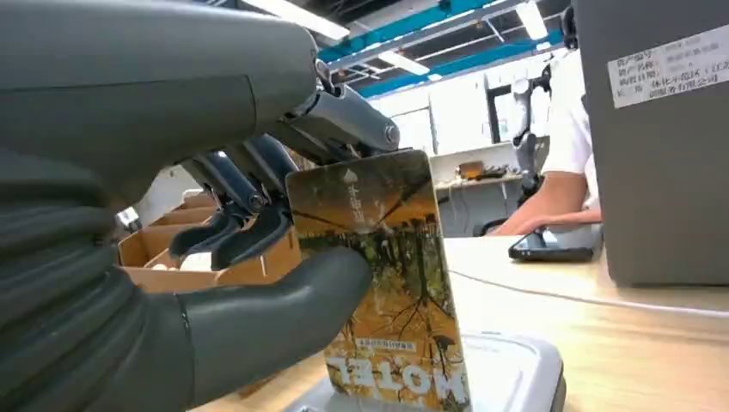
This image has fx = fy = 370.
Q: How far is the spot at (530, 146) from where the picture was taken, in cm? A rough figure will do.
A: 183cm
